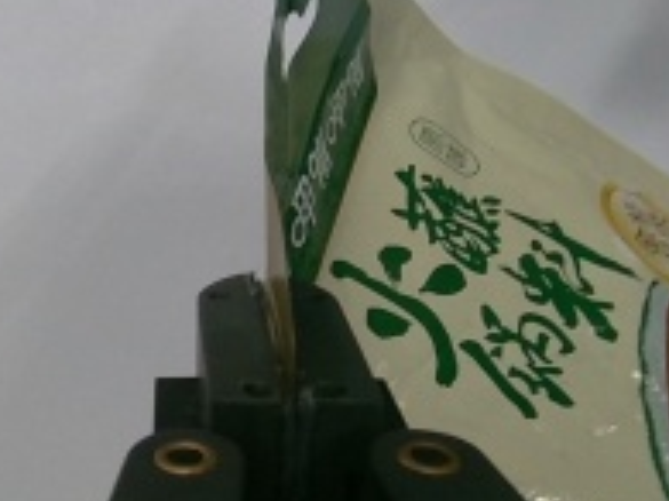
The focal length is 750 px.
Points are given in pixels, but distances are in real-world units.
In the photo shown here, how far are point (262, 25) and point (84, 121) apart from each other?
0.072 metres

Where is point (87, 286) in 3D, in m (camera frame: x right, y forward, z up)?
(-0.069, 0.200, -0.010)

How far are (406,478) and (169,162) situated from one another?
173mm

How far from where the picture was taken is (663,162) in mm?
234

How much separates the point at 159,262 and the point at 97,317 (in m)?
0.024

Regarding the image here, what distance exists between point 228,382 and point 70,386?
116 millimetres

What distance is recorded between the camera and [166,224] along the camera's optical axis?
214 millimetres

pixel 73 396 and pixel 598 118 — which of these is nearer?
pixel 73 396

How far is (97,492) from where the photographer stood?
168 millimetres

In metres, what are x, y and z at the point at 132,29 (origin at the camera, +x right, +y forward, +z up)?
(-0.072, 0.261, 0.079)

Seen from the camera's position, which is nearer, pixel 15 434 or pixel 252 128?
pixel 15 434

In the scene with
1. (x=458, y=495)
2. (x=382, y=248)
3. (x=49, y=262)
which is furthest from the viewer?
(x=49, y=262)

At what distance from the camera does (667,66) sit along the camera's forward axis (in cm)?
25.7

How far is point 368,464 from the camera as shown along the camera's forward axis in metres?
0.073

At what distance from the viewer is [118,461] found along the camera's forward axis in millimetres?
172

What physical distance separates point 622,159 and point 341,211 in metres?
0.106

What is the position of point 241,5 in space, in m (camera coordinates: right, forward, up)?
(-0.034, 0.270, 0.088)

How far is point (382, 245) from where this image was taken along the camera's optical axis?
15.9cm

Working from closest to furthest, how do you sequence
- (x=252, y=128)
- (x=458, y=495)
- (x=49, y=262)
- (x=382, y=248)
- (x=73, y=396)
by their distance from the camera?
(x=458, y=495)
(x=382, y=248)
(x=73, y=396)
(x=49, y=262)
(x=252, y=128)

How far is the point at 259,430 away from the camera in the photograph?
8.0cm

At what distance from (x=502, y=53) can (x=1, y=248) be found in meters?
0.171

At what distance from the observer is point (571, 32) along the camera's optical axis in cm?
26.5

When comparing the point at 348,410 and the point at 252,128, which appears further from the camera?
the point at 252,128
